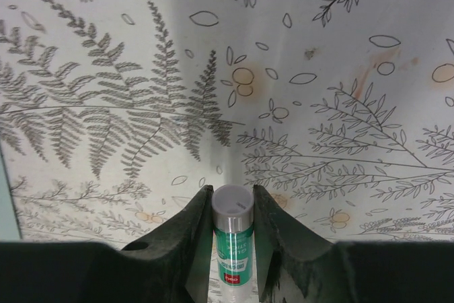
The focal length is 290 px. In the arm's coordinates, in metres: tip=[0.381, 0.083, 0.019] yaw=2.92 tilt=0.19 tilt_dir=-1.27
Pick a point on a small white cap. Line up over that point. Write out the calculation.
Small white cap: at (233, 196)
Going straight down, the gripper lands at: (233, 191)
Gap right in the picture: about 0.001 m
Gap up in the picture: about 0.014 m
Picture right, in the arm's axes = (cos(yaw), sin(yaw)) = (cos(2.92), sin(2.92)) = (-0.976, 0.220)
Picture up, in the arm's axes = (-sin(yaw), cos(yaw)) = (-0.220, -0.976)
Move = gap right * picture right + gap up * picture up = 0.001 * (-0.976, 0.220) + 0.014 * (-0.220, -0.976) = (-0.004, -0.013) m
Goal = tip + move = (0.381, 0.083) + (-0.004, -0.013) = (0.377, 0.070) m
Distance to move = sqrt((-0.004)^2 + (-0.013)^2) = 0.014 m
Lined up before moving (within 0.02 m)? 0.014 < 0.02, so yes
